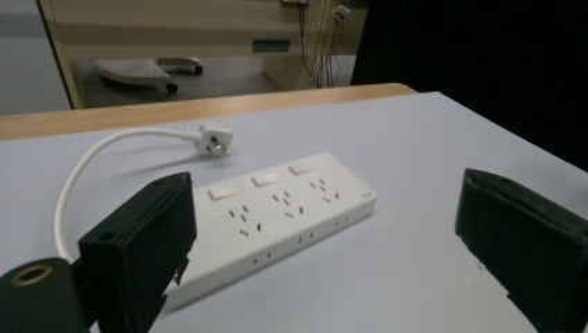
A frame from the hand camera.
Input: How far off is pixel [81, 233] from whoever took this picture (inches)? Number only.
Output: 10
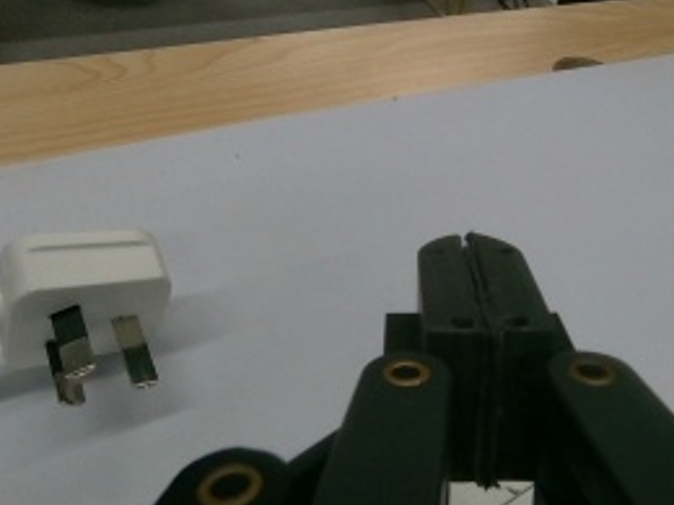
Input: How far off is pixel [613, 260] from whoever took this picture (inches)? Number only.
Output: 8
